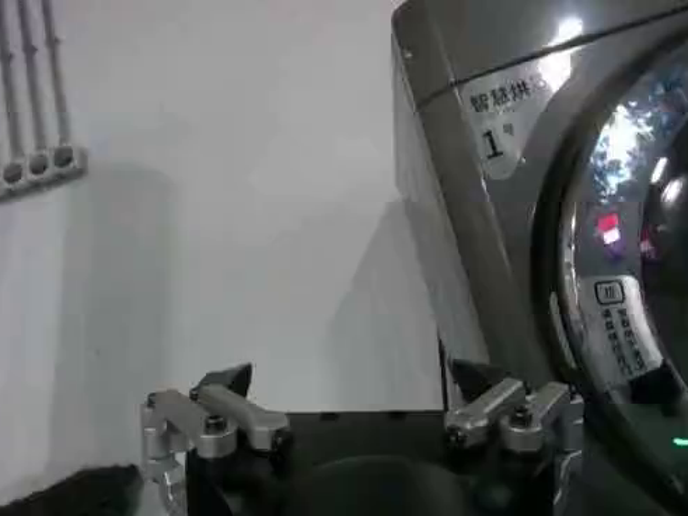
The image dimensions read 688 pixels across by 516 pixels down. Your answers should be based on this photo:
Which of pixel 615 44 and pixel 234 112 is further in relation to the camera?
pixel 234 112

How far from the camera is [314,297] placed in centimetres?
135.3

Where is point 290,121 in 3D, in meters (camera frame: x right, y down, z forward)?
(-0.167, -0.426, 1.446)

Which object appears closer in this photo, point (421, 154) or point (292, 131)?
point (421, 154)

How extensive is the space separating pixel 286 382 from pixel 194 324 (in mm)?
333

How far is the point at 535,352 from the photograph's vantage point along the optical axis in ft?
1.601

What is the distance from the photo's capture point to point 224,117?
1.479 metres

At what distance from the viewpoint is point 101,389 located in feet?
4.581

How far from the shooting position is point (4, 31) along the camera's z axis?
1.641 m

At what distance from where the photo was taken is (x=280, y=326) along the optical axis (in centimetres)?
135.3

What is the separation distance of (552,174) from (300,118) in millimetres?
1064

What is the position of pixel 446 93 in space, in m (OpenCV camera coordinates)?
(0.120, -0.193, 0.546)

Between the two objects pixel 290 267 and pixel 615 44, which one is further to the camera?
pixel 290 267

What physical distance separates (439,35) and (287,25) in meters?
1.107

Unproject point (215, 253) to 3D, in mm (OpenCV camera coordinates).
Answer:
(-395, -15, 1413)

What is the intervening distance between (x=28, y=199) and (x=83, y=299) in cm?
40.9

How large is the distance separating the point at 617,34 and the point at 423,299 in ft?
2.887

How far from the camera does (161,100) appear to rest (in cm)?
151.8

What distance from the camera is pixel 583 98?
1.677 feet

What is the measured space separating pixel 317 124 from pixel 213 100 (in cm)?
35.8

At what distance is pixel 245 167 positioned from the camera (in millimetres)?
1442
